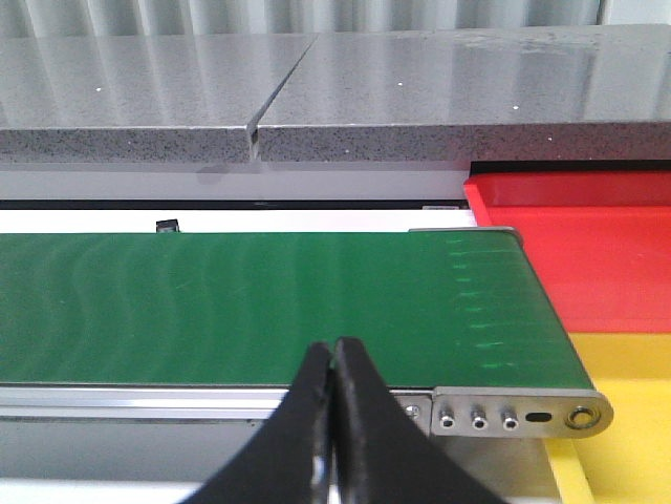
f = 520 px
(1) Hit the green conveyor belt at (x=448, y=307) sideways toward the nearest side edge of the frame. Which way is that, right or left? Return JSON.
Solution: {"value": "right"}
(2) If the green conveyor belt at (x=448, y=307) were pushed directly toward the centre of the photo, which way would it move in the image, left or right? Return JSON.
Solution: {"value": "left"}
